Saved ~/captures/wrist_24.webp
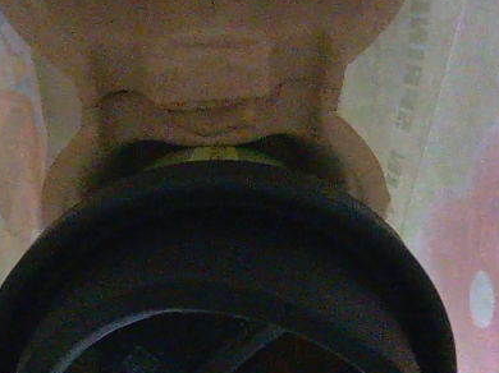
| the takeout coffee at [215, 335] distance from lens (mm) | 76 |
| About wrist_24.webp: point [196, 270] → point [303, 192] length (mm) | 24 |
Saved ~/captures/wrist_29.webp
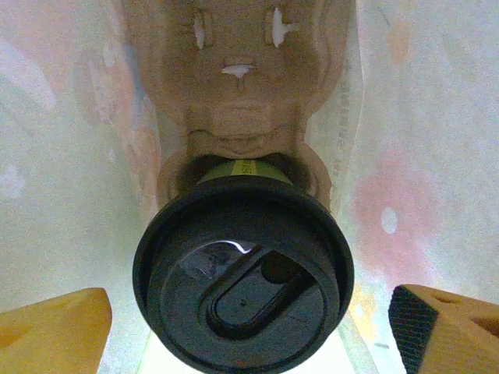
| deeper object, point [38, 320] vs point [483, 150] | point [483, 150] |
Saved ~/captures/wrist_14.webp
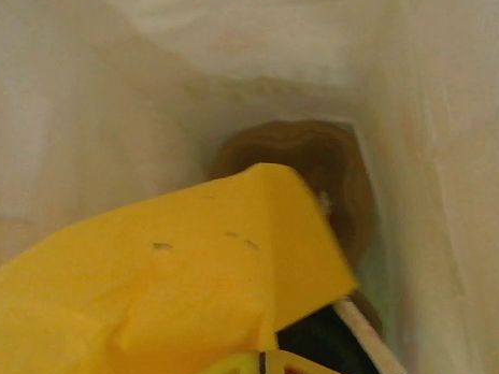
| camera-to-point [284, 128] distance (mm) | 290 |
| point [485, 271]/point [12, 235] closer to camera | point [485, 271] |
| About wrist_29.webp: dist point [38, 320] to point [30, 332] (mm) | 5 |
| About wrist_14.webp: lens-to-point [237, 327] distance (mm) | 97 |
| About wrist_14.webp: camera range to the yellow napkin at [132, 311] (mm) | 95 |
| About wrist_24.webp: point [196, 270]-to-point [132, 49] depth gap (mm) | 49 |
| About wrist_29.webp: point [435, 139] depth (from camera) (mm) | 212 |
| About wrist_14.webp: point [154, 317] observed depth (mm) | 95 |
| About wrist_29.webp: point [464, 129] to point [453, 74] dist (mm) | 40 |
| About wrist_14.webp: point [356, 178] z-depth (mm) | 280 |
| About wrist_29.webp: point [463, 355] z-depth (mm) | 64 |
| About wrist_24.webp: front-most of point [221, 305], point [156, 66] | point [221, 305] |
